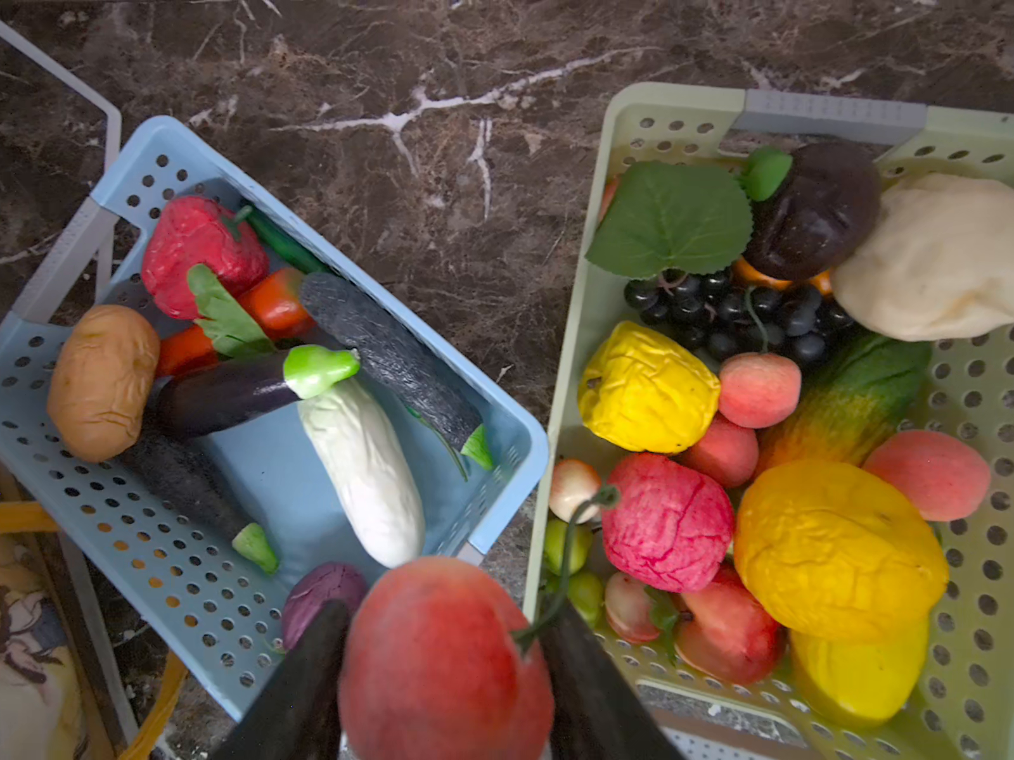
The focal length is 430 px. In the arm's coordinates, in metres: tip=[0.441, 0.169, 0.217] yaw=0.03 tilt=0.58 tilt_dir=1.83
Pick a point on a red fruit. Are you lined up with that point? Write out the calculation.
Red fruit: pixel (441, 690)
Going straight down, the gripper lands at: (442, 619)
Error right in the picture ~ 0.004 m
Error up in the picture ~ 0.002 m
Picture right, in the arm's axes = (cos(yaw), sin(yaw)) = (cos(0.03), sin(0.03)) = (1.000, 0.030)
Picture up, in the arm's axes = (-sin(yaw), cos(yaw)) = (-0.030, 1.000)
Move = error right * picture right + error up * picture up = 0.004 * (1.000, 0.030) + 0.002 * (-0.030, 1.000) = (0.004, 0.002) m
Target = tip + move = (0.441, 0.169) + (0.004, 0.002) = (0.445, 0.171) m
Distance to move = sqrt(0.004**2 + 0.002**2) = 0.004 m
Lined up (within 0.02 m)? 0.004 < 0.02, so yes
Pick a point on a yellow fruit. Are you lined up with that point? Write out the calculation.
Yellow fruit: pixel (838, 552)
Going straight down, the gripper lands at: (442, 619)
Error right in the picture ~ 0.148 m
Error up in the picture ~ -0.009 m, ignoring height (the point only appears above the landing spot because of the viewpoint)
Picture right, in the arm's axes = (cos(yaw), sin(yaw)) = (cos(0.03), sin(0.03)) = (1.000, 0.030)
Picture up, in the arm's axes = (-sin(yaw), cos(yaw)) = (-0.030, 1.000)
Move = error right * picture right + error up * picture up = 0.148 * (1.000, 0.030) + (-0.009) * (-0.030, 1.000) = (0.148, -0.005) m
Target = tip + move = (0.441, 0.169) + (0.148, -0.005) = (0.589, 0.164) m
Distance to move = sqrt(0.148**2 + (-0.005)**2) = 0.148 m
Lined up (within 0.02 m)? 0.148 >= 0.02, so no
